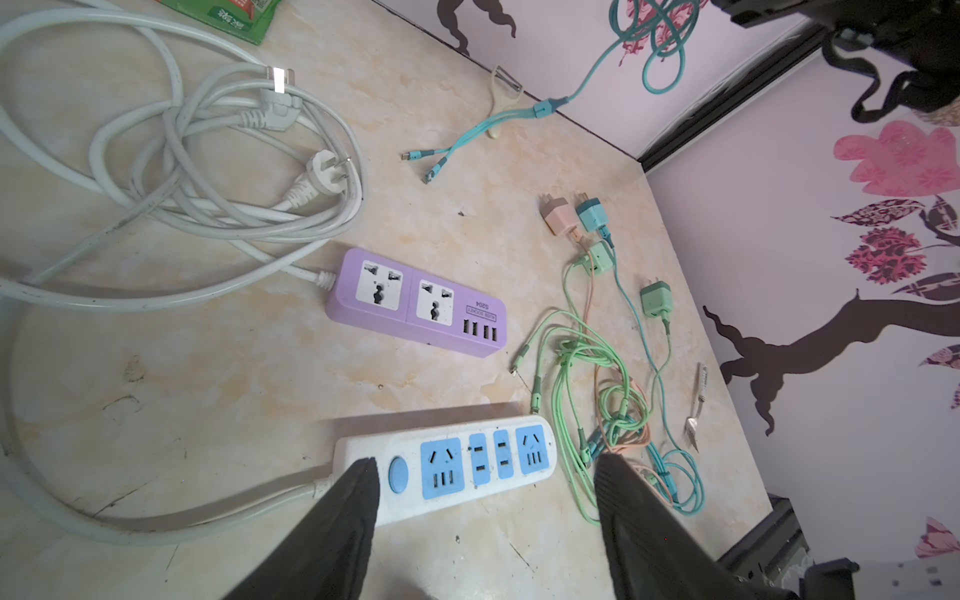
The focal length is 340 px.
The vertical direction in the picture that takes the white power strip @ <441, 467> to the purple power strip @ <388, 298> is up.
On the horizontal axis of the image, the gripper is positioned relative to the purple power strip @ <388, 298> on the right.
In the image, the sideways direction away from the white power strip @ <441, 467> for the gripper is right.
